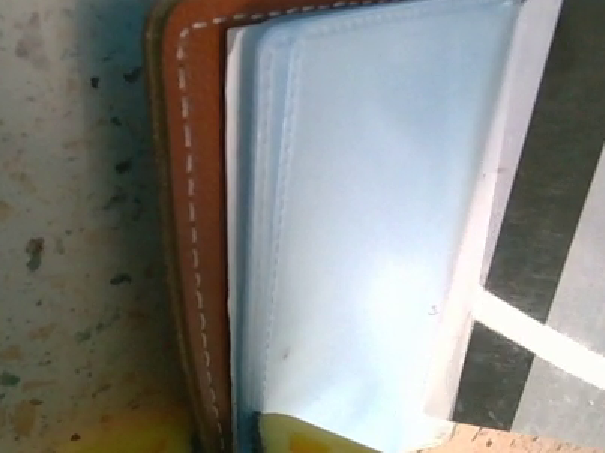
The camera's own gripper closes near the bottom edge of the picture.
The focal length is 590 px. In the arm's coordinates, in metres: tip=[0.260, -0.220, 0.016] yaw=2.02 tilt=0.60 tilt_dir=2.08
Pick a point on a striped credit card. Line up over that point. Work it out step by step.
Striped credit card: pixel (595, 171)
Spot straight below the gripper: (227, 444)
Gap right in the image ~ 0.066 m
Gap up in the image ~ 0.038 m
Image right, in the arm's axes = (cos(yaw), sin(yaw)) = (cos(2.02), sin(2.02)) = (-0.434, 0.901)
Image up, in the arm's axes = (-sin(yaw), cos(yaw)) = (-0.901, -0.434)
Move = gap right * image right + gap up * image up = 0.066 * (-0.434, 0.901) + 0.038 * (-0.901, -0.434) = (-0.063, 0.043) m
New position = tip + move = (0.260, -0.220) + (-0.063, 0.043) = (0.197, -0.177) m
Length of the move = sqrt((-0.063)**2 + 0.043**2) = 0.076 m
Lined up before the move (within 0.02 m)? 0.076 >= 0.02, so no
